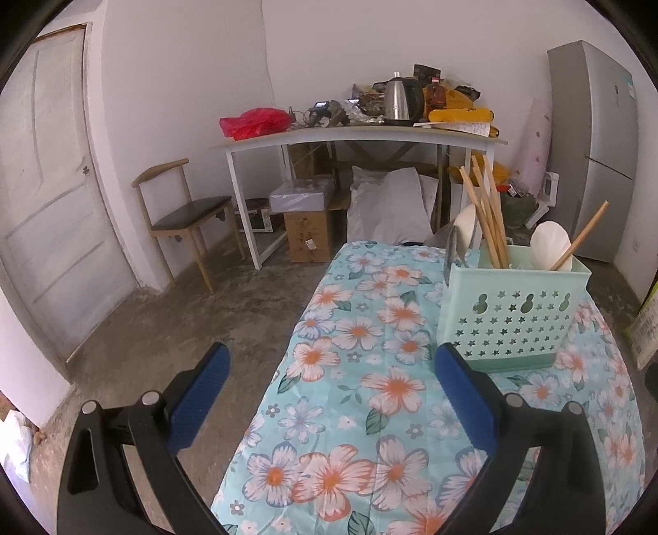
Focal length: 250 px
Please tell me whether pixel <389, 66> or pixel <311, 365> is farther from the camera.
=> pixel <389, 66>
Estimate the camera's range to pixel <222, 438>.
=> 0.63 metres
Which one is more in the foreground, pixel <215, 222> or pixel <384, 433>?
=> pixel <384, 433>
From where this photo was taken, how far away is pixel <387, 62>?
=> 1.40 metres
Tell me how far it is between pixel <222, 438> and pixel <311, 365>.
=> 0.62 metres
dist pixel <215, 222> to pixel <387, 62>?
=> 1.82 metres
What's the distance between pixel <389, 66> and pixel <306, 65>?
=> 0.71 metres
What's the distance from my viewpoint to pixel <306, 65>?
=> 1.61 metres
